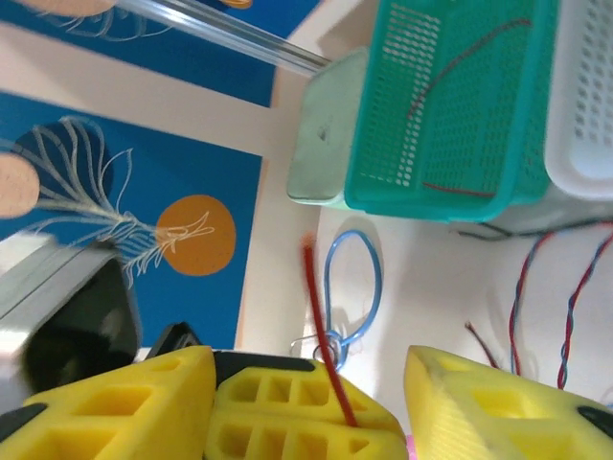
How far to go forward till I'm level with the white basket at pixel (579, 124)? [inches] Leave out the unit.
9
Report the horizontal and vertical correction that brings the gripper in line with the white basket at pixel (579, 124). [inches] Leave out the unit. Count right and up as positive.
[+8, +1]
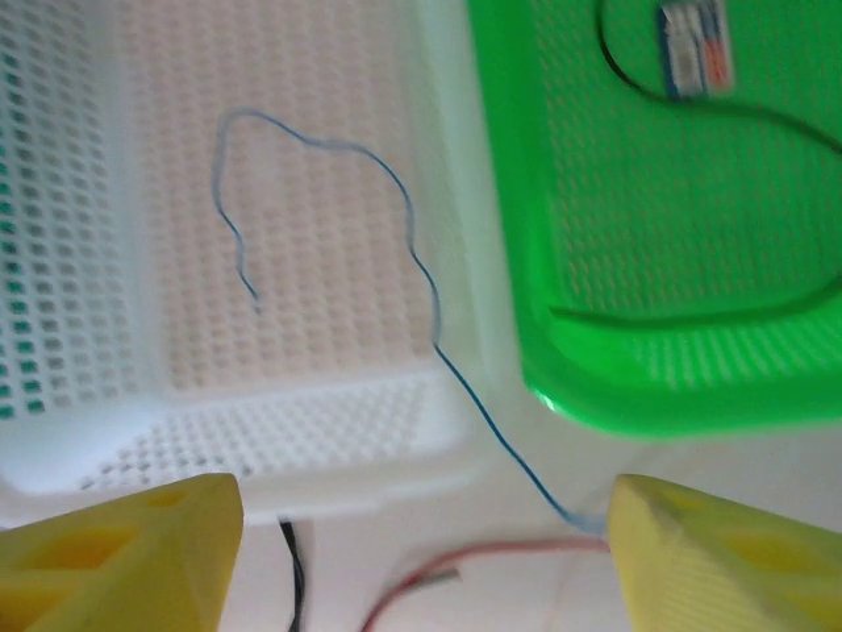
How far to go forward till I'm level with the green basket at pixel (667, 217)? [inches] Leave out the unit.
8
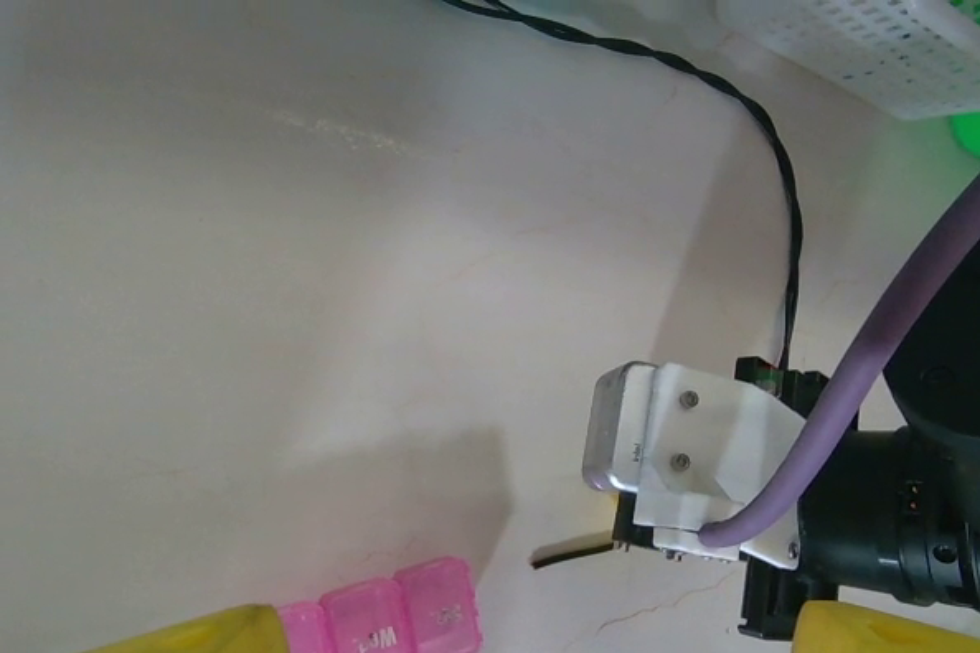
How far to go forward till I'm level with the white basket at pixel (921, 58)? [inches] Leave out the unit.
13
